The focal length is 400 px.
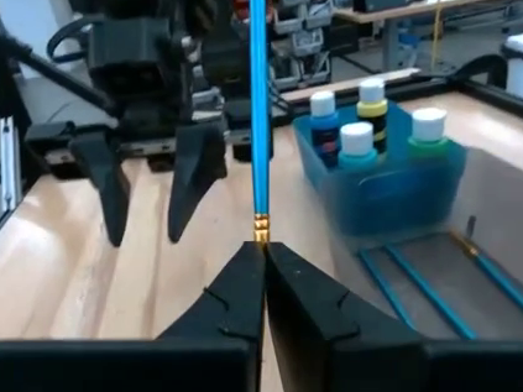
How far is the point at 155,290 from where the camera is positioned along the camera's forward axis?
0.365m

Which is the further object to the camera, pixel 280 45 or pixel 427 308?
pixel 280 45

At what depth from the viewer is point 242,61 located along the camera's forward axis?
60.0 centimetres

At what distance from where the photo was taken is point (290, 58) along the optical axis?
220.9 centimetres

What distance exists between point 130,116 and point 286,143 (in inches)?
14.05

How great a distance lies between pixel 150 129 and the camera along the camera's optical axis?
28.8cm

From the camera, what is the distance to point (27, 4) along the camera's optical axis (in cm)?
431.9

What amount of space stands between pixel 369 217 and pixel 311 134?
0.143 meters

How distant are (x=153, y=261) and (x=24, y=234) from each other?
21.5 centimetres

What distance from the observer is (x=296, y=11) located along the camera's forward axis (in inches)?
81.96

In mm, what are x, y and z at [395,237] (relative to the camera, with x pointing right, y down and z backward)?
(122, 39, -384)

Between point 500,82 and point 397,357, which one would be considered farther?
point 500,82

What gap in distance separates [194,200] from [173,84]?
84 millimetres

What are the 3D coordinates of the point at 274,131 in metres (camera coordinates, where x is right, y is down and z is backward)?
(0.021, -0.107, -0.667)

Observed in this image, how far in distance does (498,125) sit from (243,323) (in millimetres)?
605

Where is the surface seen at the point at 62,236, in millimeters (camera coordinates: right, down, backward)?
(-245, 50, -470)

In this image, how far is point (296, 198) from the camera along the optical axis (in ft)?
1.553

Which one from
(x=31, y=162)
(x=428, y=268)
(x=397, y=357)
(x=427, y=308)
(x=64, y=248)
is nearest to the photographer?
(x=397, y=357)

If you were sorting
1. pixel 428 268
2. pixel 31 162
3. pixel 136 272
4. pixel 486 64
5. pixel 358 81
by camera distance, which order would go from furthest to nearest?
pixel 358 81, pixel 486 64, pixel 31 162, pixel 136 272, pixel 428 268

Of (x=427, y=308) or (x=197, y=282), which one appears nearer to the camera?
(x=427, y=308)

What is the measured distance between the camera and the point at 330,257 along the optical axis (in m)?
0.373

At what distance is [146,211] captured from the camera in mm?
497

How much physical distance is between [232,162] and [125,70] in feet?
1.119
